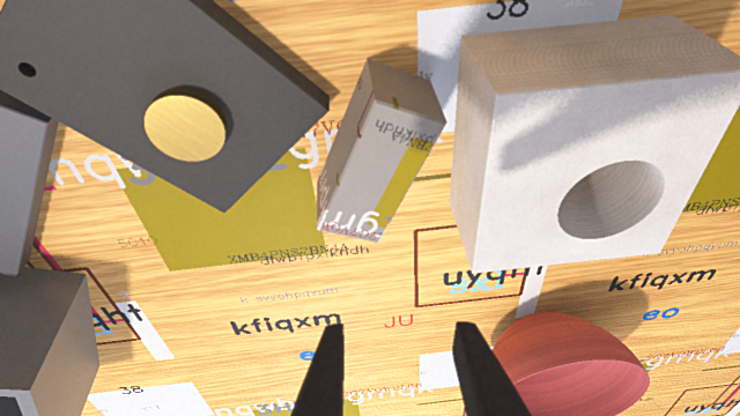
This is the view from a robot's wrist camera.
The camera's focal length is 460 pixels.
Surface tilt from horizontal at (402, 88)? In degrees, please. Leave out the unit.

90

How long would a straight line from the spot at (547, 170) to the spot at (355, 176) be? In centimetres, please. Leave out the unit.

6.8

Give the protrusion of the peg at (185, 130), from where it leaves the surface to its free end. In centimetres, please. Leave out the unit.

0.6

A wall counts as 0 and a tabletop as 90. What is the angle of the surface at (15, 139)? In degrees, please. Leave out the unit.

90

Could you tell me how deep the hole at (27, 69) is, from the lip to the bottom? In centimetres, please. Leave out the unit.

0.5

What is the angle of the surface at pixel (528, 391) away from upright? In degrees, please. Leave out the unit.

30

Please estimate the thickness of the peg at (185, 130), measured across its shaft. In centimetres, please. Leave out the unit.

2.8

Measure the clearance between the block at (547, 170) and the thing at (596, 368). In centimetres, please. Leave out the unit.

8.0

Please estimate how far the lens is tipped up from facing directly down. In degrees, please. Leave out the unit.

42

